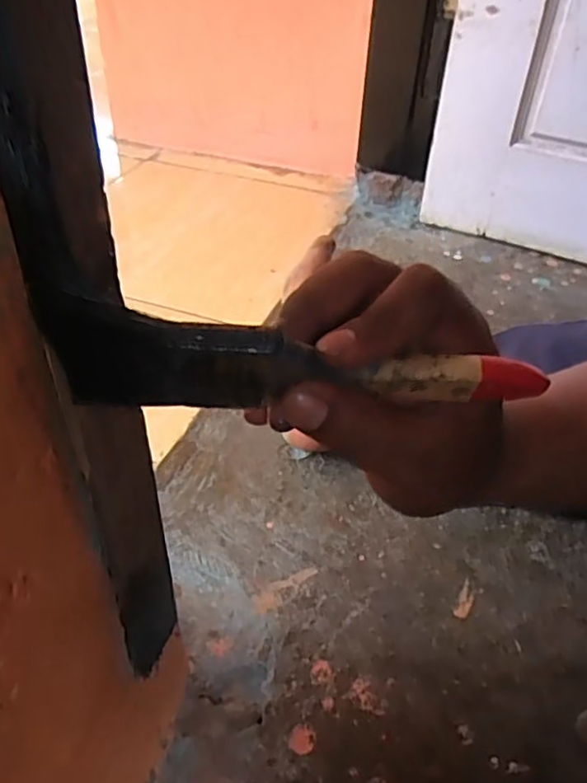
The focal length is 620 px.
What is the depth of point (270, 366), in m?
0.204
